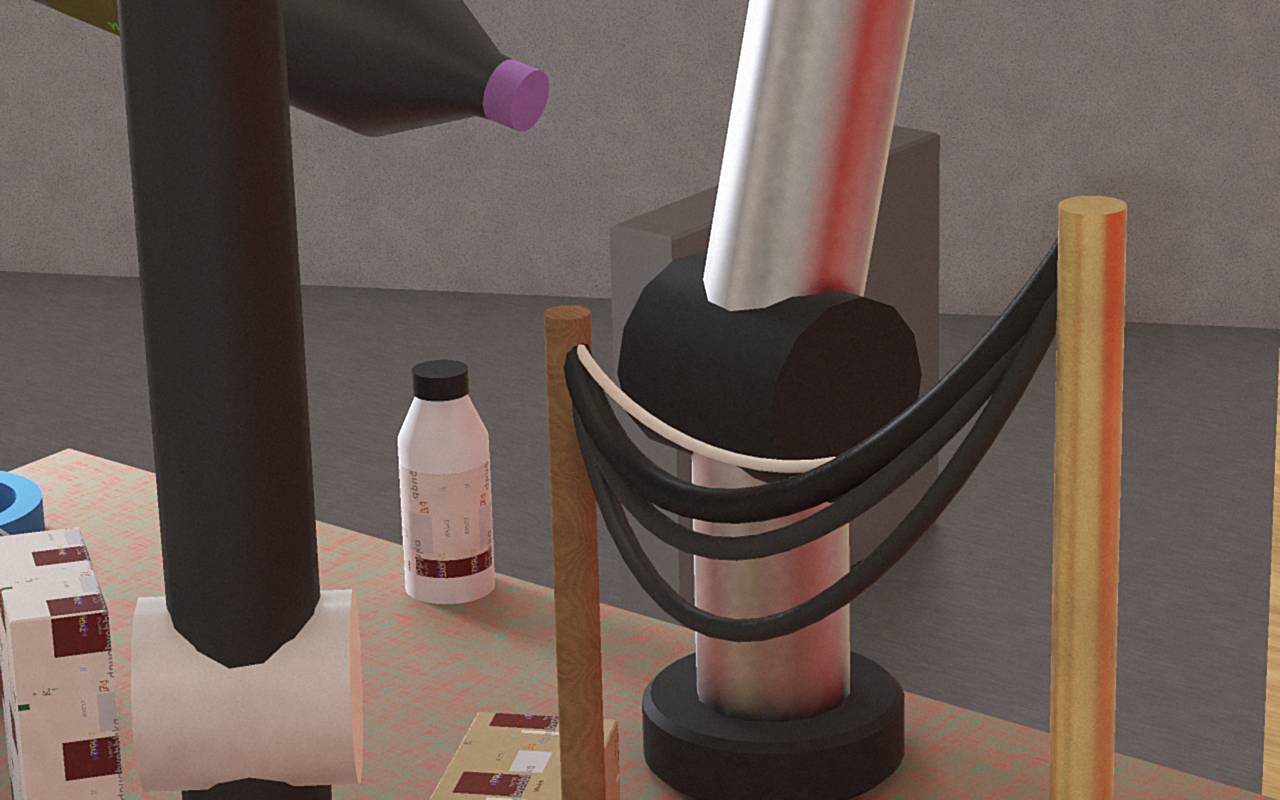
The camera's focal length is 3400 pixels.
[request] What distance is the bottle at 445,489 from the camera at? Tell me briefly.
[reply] The depth is 179 centimeters.
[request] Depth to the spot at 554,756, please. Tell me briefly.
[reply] That's 147 centimeters.
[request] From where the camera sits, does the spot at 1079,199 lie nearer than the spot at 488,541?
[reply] Yes.
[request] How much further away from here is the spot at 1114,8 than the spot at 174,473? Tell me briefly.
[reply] Around 363 centimeters, I think.
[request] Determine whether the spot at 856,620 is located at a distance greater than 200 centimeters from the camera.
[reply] Yes.
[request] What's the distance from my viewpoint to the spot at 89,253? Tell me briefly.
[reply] It's about 545 centimeters away.
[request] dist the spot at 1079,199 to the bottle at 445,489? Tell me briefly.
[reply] Straight line: 83 centimeters.
